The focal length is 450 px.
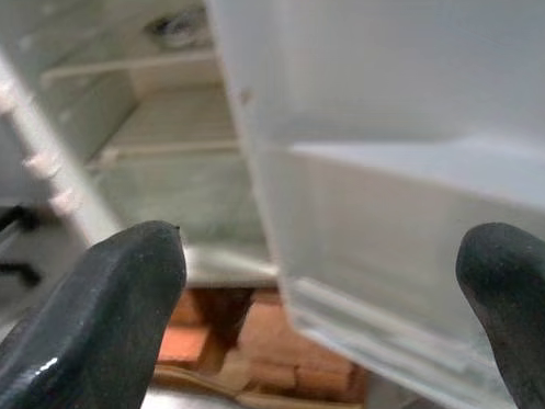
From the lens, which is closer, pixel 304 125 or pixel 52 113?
pixel 304 125

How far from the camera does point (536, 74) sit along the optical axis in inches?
13.04

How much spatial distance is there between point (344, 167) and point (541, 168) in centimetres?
17.3

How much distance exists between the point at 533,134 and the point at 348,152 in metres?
0.16

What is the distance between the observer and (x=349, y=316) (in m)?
0.58

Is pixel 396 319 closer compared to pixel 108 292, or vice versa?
pixel 108 292

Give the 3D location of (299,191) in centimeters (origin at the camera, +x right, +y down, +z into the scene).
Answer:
(3.2, -1.4, 52.3)

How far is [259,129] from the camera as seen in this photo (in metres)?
0.48

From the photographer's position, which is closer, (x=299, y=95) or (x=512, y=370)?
(x=512, y=370)

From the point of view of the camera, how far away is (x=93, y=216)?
2.797 ft

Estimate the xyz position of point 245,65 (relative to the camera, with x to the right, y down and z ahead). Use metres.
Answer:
(-0.027, -0.137, 0.446)

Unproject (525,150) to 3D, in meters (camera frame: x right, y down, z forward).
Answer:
(0.216, -0.046, 0.367)

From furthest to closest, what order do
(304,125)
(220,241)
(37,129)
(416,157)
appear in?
(220,241) → (37,129) → (304,125) → (416,157)

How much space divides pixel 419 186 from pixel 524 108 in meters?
0.11

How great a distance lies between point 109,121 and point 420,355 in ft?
2.34

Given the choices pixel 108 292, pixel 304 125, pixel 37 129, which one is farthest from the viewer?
pixel 37 129

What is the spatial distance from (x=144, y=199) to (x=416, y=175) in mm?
615

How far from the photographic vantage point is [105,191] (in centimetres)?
86.9

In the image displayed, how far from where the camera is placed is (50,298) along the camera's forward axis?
6.6 centimetres

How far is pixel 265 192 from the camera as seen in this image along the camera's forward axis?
52.6 centimetres

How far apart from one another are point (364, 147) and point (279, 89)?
115 millimetres

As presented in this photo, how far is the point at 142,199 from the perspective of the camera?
34.42 inches

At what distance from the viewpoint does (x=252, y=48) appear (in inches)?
17.39
